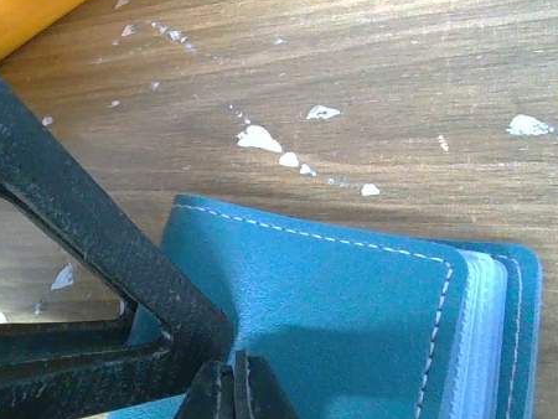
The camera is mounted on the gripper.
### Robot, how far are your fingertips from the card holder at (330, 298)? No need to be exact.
Approximately 3 centimeters.

